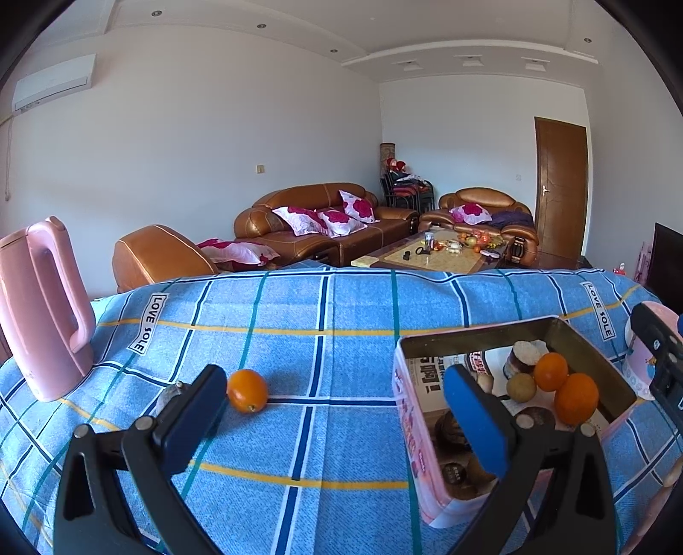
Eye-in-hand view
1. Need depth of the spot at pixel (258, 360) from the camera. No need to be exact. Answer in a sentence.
Measured from the camera, the spot at pixel (258, 360) is 251 mm away.
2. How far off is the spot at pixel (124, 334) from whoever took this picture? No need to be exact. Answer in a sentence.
The distance between the camera and the spot at pixel (124, 334) comes out to 276 mm.
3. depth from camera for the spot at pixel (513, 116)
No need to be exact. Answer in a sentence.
The spot at pixel (513, 116) has a depth from the camera of 2502 mm.
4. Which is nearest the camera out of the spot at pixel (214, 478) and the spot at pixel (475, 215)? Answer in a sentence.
Between the spot at pixel (475, 215) and the spot at pixel (214, 478), the nearer to the camera turns out to be the spot at pixel (214, 478).
